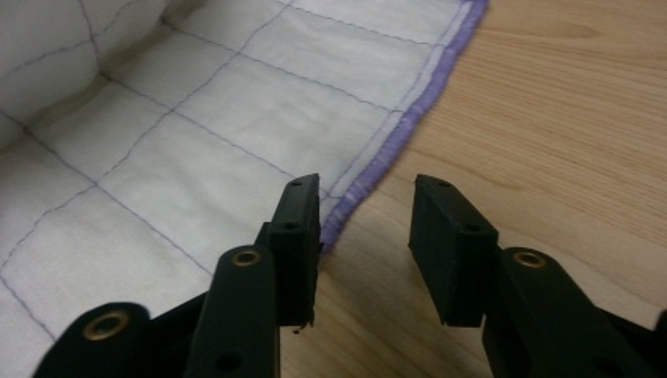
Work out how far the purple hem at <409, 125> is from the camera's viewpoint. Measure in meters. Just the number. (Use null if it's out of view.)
0.137

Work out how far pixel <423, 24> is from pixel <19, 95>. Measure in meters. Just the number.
0.191

